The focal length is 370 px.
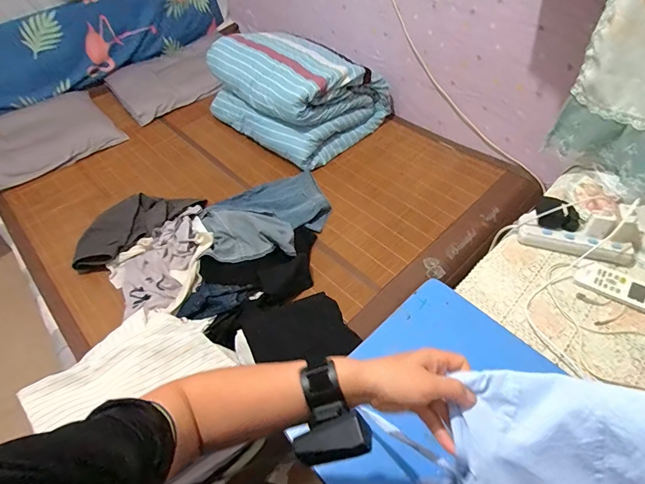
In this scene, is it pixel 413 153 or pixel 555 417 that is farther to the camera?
pixel 413 153

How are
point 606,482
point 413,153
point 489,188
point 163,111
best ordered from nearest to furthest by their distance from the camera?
1. point 606,482
2. point 489,188
3. point 413,153
4. point 163,111

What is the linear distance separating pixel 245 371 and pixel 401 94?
158.3cm

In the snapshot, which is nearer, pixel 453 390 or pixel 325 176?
pixel 453 390

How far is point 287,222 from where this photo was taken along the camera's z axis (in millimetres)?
1292

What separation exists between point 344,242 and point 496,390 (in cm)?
93.2

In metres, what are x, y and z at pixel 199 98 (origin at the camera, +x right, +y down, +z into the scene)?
(-0.642, -0.746, 1.941)

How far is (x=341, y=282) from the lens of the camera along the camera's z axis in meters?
1.169

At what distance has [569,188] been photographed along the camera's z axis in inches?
34.15

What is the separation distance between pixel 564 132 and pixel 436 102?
765mm

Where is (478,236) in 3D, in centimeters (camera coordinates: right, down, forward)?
(52.0, -1.9, 124.0)

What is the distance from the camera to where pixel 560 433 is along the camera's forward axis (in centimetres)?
32.7

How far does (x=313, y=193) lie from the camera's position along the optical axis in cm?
141.6

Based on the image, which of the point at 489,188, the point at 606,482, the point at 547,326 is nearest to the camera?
the point at 606,482

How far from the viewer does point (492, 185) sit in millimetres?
1401

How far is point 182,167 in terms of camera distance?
5.584ft

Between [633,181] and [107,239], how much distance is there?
1.462 meters

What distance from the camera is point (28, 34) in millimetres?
1813

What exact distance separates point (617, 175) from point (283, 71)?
1157mm

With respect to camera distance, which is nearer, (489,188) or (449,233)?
(449,233)

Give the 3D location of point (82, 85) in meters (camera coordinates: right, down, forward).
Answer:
(-1.239, -0.808, 1.919)

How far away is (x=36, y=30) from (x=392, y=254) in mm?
2046

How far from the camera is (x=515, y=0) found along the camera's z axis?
1.150 m
